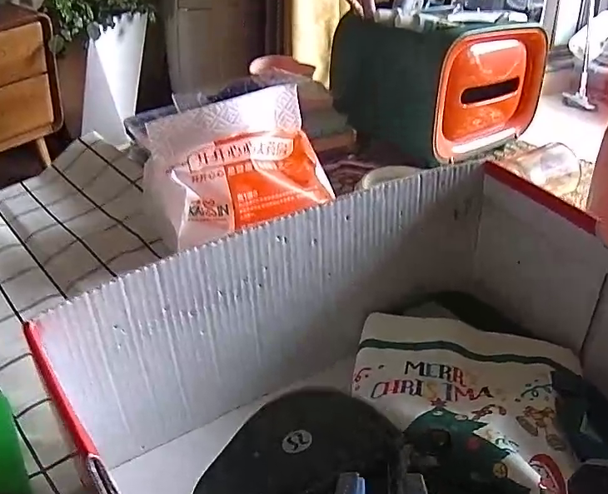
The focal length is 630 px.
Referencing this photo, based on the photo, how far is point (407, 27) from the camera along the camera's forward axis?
20.16 inches

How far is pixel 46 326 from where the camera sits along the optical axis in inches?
9.41

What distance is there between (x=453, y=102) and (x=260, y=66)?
8.44 inches

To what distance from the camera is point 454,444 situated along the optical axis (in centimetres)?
24.6

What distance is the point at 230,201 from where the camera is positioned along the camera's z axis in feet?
1.381

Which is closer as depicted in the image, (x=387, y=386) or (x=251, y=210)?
(x=387, y=386)

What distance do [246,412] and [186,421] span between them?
3.3cm

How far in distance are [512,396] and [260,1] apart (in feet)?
5.193

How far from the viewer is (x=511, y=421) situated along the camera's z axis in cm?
25.5

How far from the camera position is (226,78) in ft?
5.774

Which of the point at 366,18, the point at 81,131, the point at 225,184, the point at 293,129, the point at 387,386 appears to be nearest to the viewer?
the point at 387,386

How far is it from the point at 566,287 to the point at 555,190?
20.0cm

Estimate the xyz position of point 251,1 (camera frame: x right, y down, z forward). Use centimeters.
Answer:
(-15.9, -68.4, 164.1)

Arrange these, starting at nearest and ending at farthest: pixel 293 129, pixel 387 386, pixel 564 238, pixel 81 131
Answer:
pixel 387 386, pixel 564 238, pixel 293 129, pixel 81 131

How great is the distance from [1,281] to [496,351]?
1.148ft

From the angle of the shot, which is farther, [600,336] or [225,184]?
[225,184]

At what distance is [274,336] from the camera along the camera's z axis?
1.051 feet

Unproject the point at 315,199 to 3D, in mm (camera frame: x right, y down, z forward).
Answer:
(8, -35, 457)

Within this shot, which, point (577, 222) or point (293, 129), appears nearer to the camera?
point (577, 222)

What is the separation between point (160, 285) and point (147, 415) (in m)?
0.070

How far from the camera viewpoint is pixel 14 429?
29.0 centimetres

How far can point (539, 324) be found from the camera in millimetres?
350

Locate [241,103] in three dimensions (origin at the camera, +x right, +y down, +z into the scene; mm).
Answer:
(-45, -101, 432)
